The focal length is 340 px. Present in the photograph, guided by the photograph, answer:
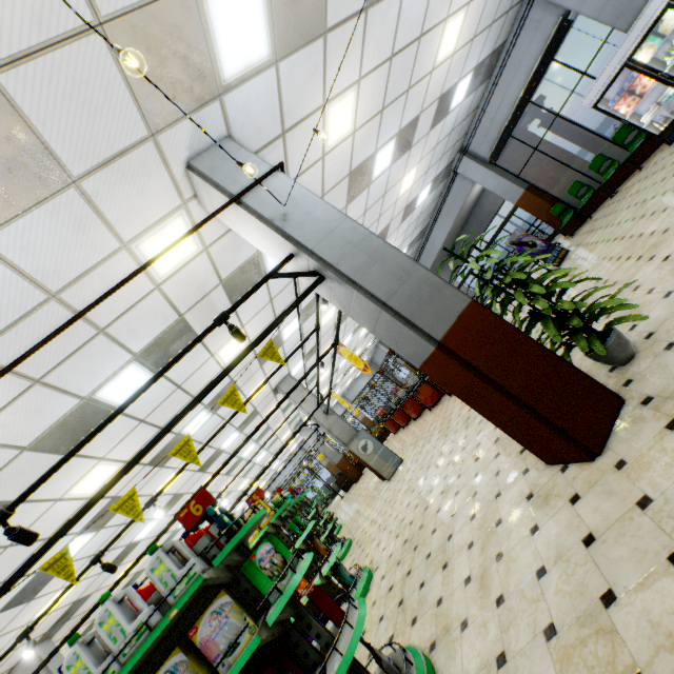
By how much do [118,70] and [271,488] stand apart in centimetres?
3010

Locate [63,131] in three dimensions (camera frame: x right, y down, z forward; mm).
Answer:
(-2257, -1700, 2783)

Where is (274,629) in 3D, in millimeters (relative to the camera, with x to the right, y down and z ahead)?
(-504, 2349, 2709)

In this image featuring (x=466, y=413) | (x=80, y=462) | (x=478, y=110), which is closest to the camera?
(x=80, y=462)

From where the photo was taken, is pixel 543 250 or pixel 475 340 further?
pixel 543 250

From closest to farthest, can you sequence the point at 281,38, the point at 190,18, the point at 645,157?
the point at 190,18 < the point at 281,38 < the point at 645,157

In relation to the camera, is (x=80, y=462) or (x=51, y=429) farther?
(x=80, y=462)

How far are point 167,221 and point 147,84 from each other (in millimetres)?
1441

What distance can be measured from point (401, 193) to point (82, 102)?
8.93 metres

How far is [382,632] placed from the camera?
13.2ft

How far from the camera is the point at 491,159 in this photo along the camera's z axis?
11.9m

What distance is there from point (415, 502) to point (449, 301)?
4.80m

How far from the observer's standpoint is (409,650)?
2.99 metres

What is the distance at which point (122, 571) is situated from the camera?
11.3 metres

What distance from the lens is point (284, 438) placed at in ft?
68.8

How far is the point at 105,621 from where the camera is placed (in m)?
2.46

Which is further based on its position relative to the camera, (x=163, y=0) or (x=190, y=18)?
(x=190, y=18)

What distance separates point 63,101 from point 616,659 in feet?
16.5

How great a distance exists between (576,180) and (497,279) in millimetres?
9780

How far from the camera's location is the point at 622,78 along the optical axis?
8.18 m

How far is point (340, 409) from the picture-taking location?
31.6 metres

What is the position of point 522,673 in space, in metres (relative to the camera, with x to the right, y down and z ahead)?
(1.13, 2.04, 2.04)

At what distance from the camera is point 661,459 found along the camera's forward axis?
2.21 meters
